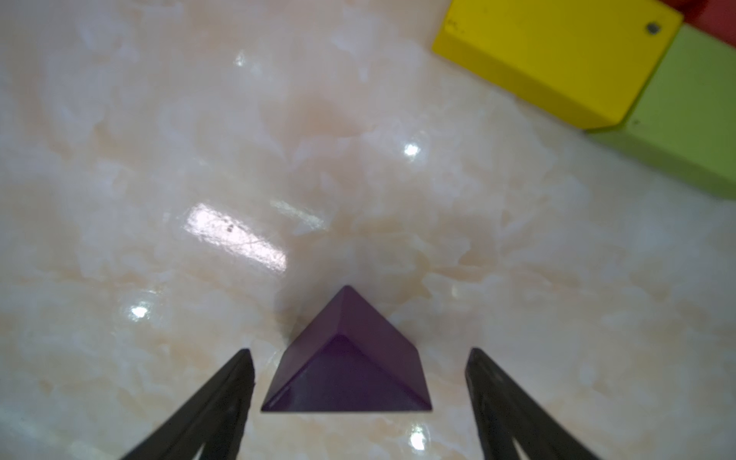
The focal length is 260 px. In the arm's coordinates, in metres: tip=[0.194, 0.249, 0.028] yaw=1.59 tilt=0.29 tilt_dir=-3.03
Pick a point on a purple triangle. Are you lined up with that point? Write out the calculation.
Purple triangle: pixel (345, 359)
Where the gripper would land: (361, 367)
Offset right in the image ≈ -0.005 m
Offset up in the image ≈ 0.011 m
Image right, in the arm's axes = (cos(yaw), sin(yaw)) = (cos(1.59), sin(1.59)) = (-0.019, 1.000)
Image up, in the arm's axes = (-sin(yaw), cos(yaw)) = (-1.000, -0.019)
Move = offset right · image right + offset up · image up = -0.005 · (-0.019, 1.000) + 0.011 · (-1.000, -0.019) = (-0.011, -0.005) m
Goal = tip + move = (0.194, 0.249) + (-0.011, -0.005) = (0.183, 0.244) m
Length of the move = √((-0.011)² + (-0.005)²) = 0.012 m
Lined up (within 0.02 m)? 0.012 < 0.02, so yes
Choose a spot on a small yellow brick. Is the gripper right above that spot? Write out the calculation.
Small yellow brick: pixel (558, 56)
Where the gripper would land: (361, 367)
Offset right in the image ≈ 0.057 m
Offset up in the image ≈ 0.098 m
Image right, in the arm's axes = (cos(yaw), sin(yaw)) = (cos(1.59), sin(1.59)) = (-0.019, 1.000)
Image up, in the arm's axes = (-sin(yaw), cos(yaw)) = (-1.000, -0.019)
Move = offset right · image right + offset up · image up = 0.057 · (-0.019, 1.000) + 0.098 · (-1.000, -0.019) = (-0.099, 0.055) m
Goal = tip + move = (0.194, 0.249) + (-0.099, 0.055) = (0.095, 0.304) m
Length of the move = √((-0.099)² + 0.055²) = 0.113 m
Lined up (within 0.02 m)? 0.113 ≥ 0.02, so no
